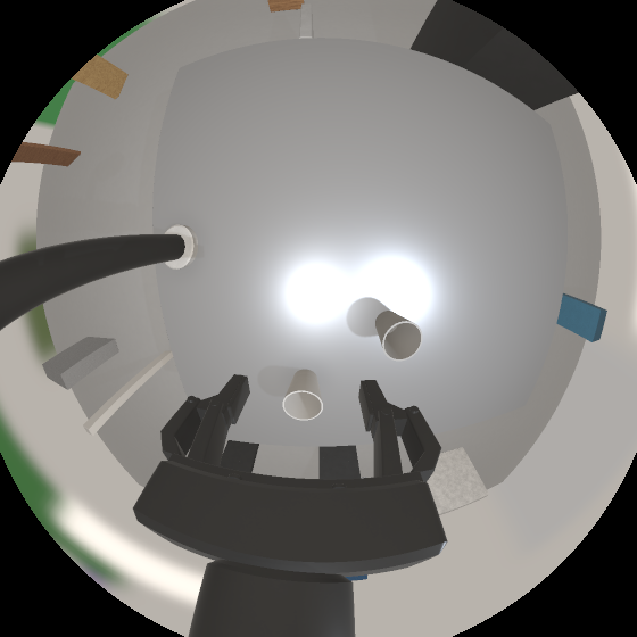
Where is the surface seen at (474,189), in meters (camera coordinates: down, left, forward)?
(-0.276, -0.334, 0.314)

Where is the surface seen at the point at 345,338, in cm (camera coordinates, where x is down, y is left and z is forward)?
(3.9, -5.3, 42.1)

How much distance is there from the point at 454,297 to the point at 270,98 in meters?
0.57

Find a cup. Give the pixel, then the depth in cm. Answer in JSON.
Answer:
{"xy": [399, 337], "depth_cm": 38.5}

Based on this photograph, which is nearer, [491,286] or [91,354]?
[491,286]

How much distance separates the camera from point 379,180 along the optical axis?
32.3cm

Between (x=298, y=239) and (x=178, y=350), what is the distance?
379mm

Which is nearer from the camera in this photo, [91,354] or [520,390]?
[520,390]

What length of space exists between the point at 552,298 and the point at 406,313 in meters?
0.56

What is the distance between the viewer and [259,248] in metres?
0.37

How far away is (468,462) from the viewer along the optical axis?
5.559 feet

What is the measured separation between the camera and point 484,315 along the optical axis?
0.40m

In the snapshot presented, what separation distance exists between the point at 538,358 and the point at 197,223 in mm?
1056

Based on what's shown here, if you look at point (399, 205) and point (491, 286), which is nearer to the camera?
point (399, 205)

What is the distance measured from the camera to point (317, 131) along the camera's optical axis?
291 mm

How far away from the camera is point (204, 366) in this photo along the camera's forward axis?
447 millimetres

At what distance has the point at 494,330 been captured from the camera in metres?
0.42

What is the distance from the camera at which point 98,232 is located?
3.717ft
